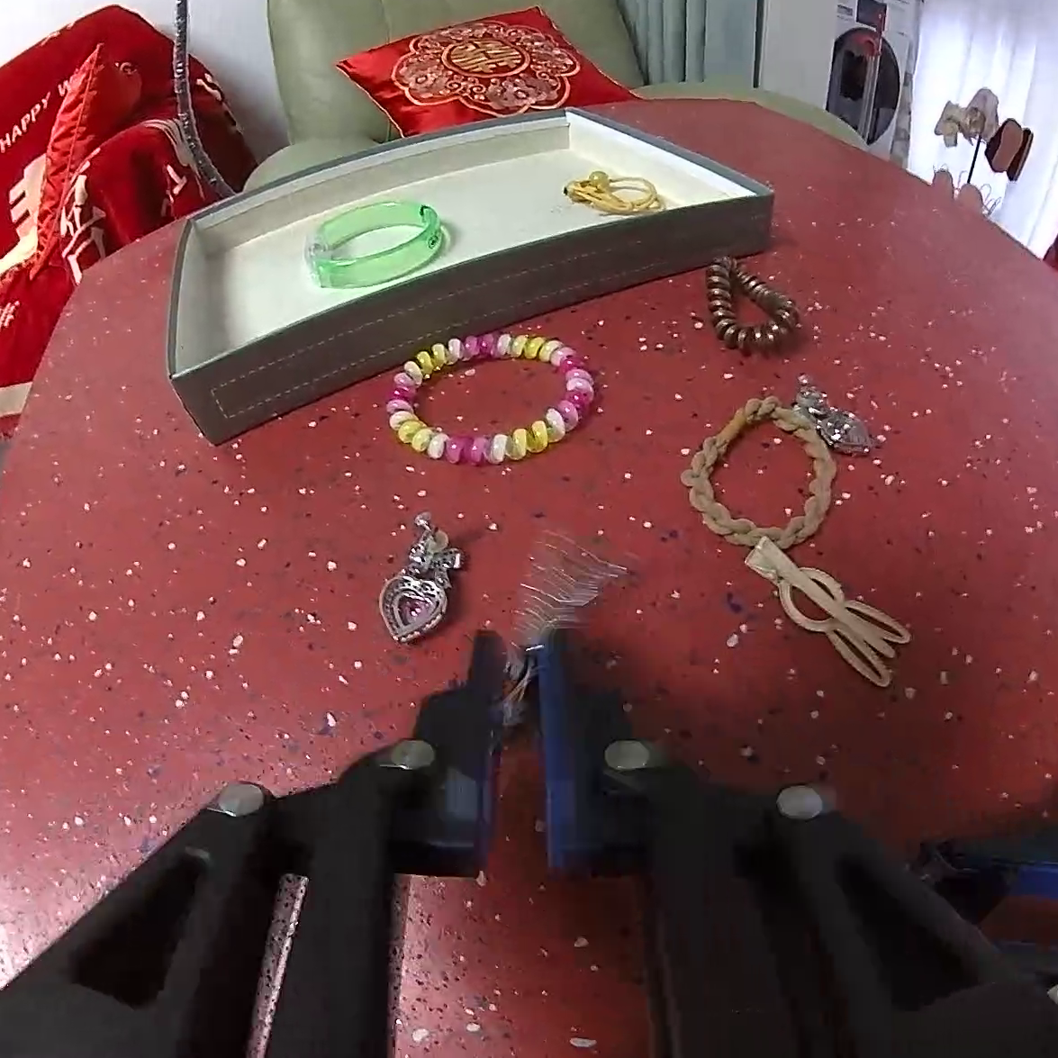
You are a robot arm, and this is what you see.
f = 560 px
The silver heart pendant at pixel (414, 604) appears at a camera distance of 6 in.
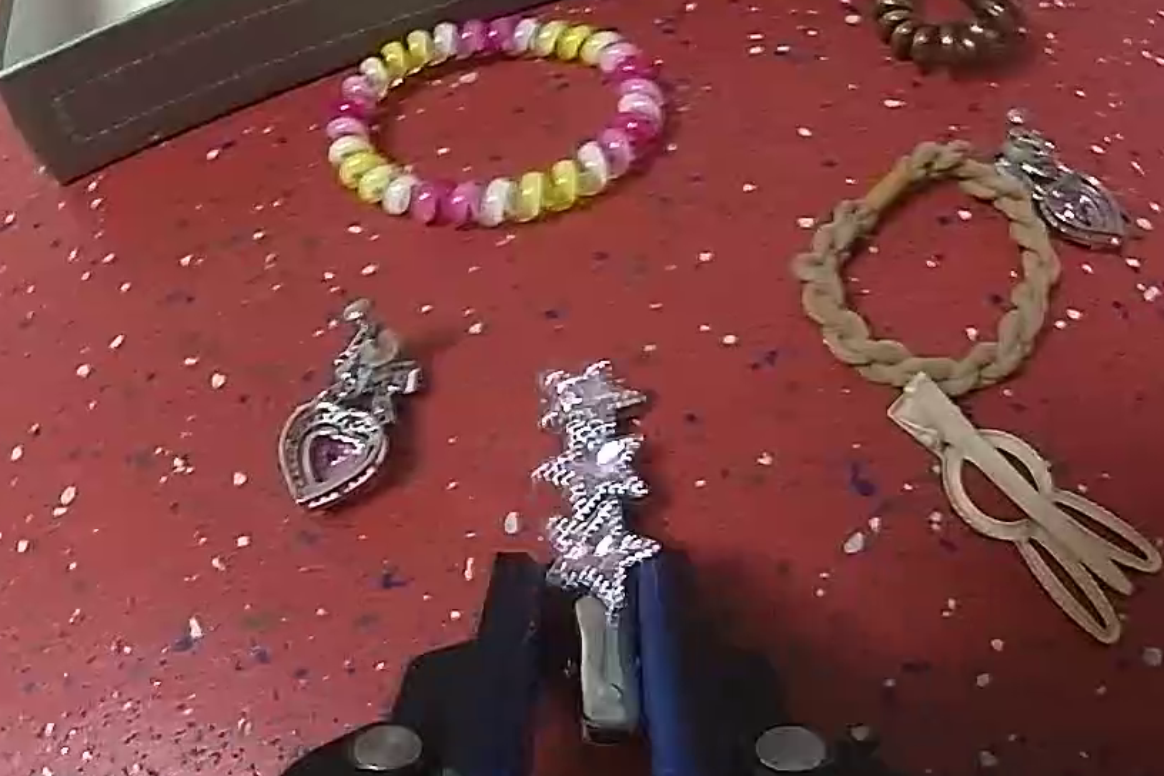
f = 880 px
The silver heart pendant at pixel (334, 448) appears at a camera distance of 6 in.
